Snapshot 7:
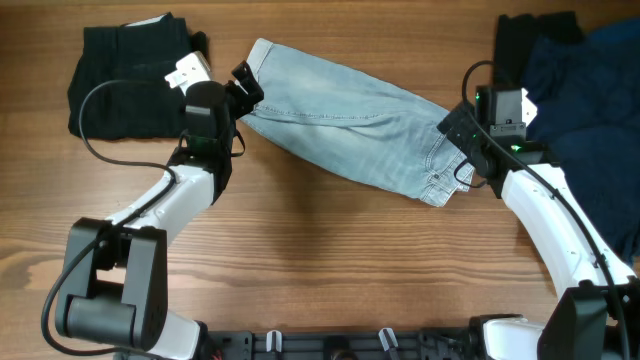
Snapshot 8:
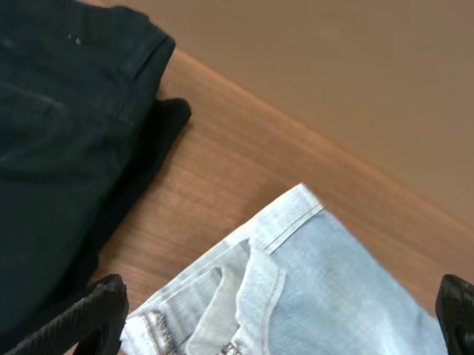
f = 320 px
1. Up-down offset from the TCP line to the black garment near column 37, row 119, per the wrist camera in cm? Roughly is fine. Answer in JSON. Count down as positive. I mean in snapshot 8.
{"down_cm": -2}
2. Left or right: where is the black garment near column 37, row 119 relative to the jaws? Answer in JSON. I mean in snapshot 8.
{"result": "left"}
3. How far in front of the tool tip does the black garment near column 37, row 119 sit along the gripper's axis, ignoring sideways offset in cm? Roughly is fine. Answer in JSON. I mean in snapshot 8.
{"result_cm": 12}
